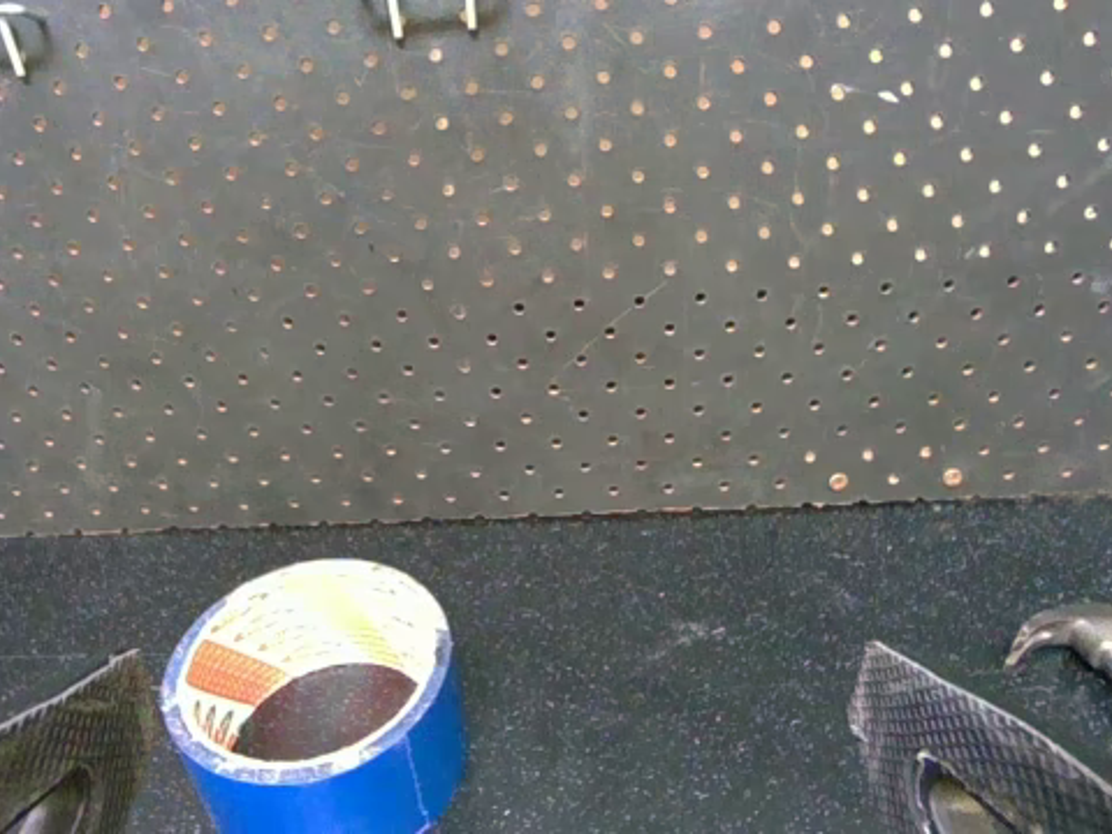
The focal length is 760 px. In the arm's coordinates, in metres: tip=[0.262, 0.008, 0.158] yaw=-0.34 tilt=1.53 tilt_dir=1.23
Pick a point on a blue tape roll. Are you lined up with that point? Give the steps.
Blue tape roll: at (376, 788)
Where the gripper would land if lowered straight down: below the picture
Error right in the picture ≈ -0.048 m
Error up in the picture ≈ 0.067 m
Picture right, in the arm's axes = (cos(yaw), sin(yaw)) = (cos(-0.34), sin(-0.34)) = (0.943, -0.333)
Picture up, in the arm's axes = (-sin(yaw), cos(yaw)) = (0.333, 0.943)
Move = error right × picture right + error up × picture up = -0.048 × (0.943, -0.333) + 0.067 × (0.333, 0.943) = (-0.023, 0.079) m
Target = tip + move = (0.262, 0.008) + (-0.023, 0.079) = (0.239, 0.087) m
Length of the move = √((-0.023)² + 0.079²) = 0.082 m
Lined up (within 0.02 m)? 0.082 ≥ 0.02, so no
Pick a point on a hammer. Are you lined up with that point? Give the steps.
Hammer: at (1106, 633)
Where the gripper would land if lowered straight down: below the picture
Error right in the picture ≈ 0.205 m
Error up in the picture ≈ 0.129 m
Picture right, in the arm's axes = (cos(yaw), sin(yaw)) = (cos(-0.34), sin(-0.34)) = (0.943, -0.333)
Picture up, in the arm's axes = (-sin(yaw), cos(yaw)) = (0.333, 0.943)
Move = error right × picture right + error up × picture up = 0.205 × (0.943, -0.333) + 0.129 × (0.333, 0.943) = (0.236, 0.053) m
Target = tip + move = (0.262, 0.008) + (0.236, 0.053) = (0.498, 0.061) m
Length of the move = √(0.236² + 0.053²) = 0.242 m
Lined up (within 0.02 m)? 0.242 ≥ 0.02, so no
